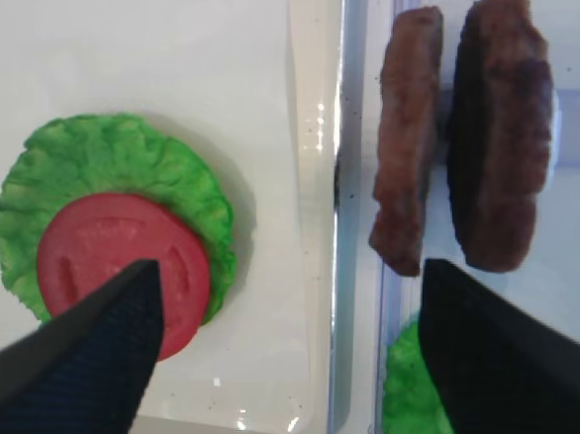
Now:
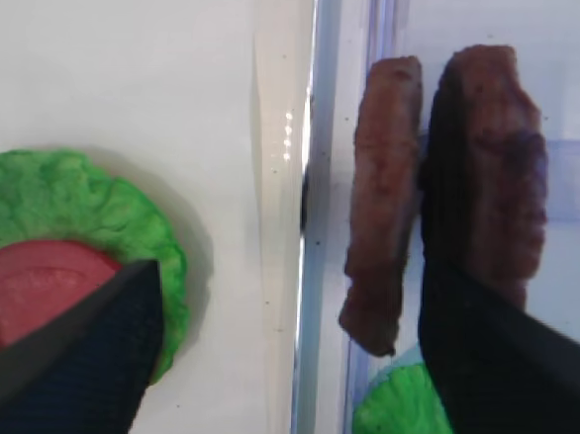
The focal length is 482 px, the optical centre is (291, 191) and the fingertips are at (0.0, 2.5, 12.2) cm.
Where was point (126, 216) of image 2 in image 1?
[178, 171]
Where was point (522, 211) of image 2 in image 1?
[528, 129]
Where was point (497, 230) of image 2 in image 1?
[507, 150]
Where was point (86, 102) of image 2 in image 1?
[140, 70]
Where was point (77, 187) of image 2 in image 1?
[135, 147]
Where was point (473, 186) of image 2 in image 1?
[486, 113]
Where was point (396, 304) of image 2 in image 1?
[420, 225]
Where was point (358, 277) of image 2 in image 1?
[385, 200]
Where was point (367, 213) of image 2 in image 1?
[392, 142]
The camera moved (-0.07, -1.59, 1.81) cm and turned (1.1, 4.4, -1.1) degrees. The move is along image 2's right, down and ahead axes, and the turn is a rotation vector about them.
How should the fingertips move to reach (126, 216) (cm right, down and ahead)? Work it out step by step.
In image 1: (178, 171)
Lens distortion: small
Without the rotation = (178, 171) rotated by (-1.1, -4.4, 1.1) degrees = (139, 177)
Shift in y = 177 - 216 = -39 px
Pixels from centre = 177 - 191 = -14 px
Depth = (focal length * move down - pixels from centre * move ahead) / shift = (482 * (-1.59) - (-14) * 1.81) / (-39) = (-766.38 - (-25.34)) / (-39) = -741.04 / (-39) = 19.0 cm
Right of the camera = (x - centre x) * depth / focal length = (126 - 291) * 19.0 / 482 = -6.5 cm
Down from the camera = (y - centre y) * depth / focal length = (216 - 191) * 19.0 / 482 = 1.0 cm
From the fingertips = (right, down, depth) - fingertips = (-6.5, 1.0, 19.0) - (0.0, 2.5, 12.2) = (-6.5, -1.5, 6.8) cm
Between the fingers? no
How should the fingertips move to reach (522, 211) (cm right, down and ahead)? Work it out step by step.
In image 1: (528, 129)
Lens distortion: small
Without the rotation = (528, 129) rotated by (-1.1, -4.4, 1.1) degrees = (484, 144)
Shift in y = 144 - 211 = -67 px
Pixels from centre = 144 - 191 = -47 px
Depth = (focal length * move down - pixels from centre * move ahead) / shift = (482 * (-1.59) - (-47) * 1.81) / (-67) = (-766.38 - (-85.07)) / (-67) = -681.31 / (-67) = 10.2 cm
Right of the camera = (x - centre x) * depth / focal length = (522 - 291) * 10.2 / 482 = 4.9 cm
Down from the camera = (y - centre y) * depth / focal length = (211 - 191) * 10.2 / 482 = 0.4 cm
From the fingertips = (right, down, depth) - fingertips = (4.9, 0.4, 10.2) - (0.0, 2.5, 12.2) = (4.9, -2.1, -2.0) cm
Between the fingers? no
